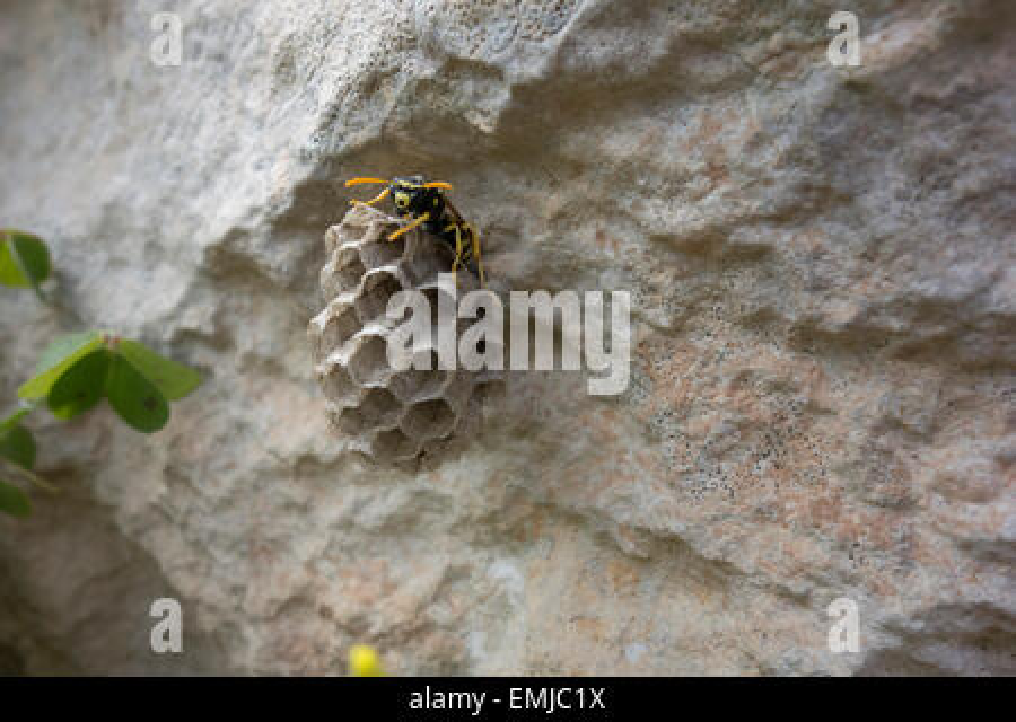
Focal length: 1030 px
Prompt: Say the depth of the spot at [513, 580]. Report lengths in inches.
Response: Approximately 4.4 in.

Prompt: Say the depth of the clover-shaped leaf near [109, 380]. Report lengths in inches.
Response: Approximately 4.6 in.

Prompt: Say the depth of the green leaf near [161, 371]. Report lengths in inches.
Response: Approximately 4.6 in.

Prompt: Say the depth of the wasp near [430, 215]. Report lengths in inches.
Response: Approximately 3.7 in.

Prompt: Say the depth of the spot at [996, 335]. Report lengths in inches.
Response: Approximately 3.4 in.

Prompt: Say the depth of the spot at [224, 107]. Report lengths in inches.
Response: Approximately 4.6 in.

